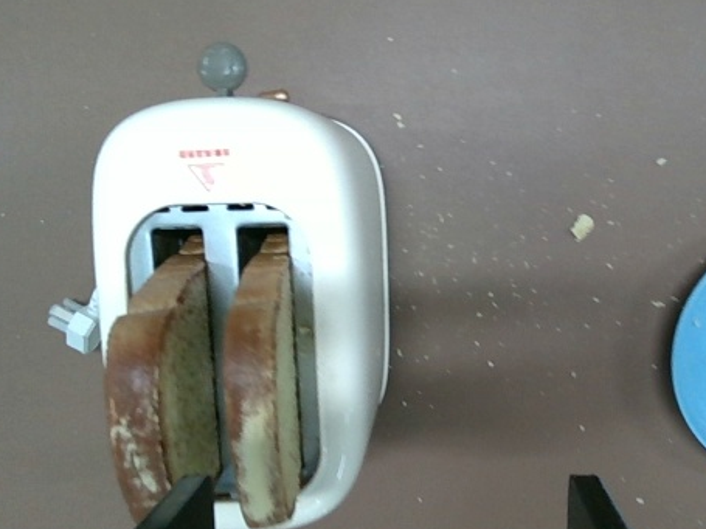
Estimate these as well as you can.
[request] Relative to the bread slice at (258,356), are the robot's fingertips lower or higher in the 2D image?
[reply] lower
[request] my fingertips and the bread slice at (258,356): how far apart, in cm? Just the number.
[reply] 8.3
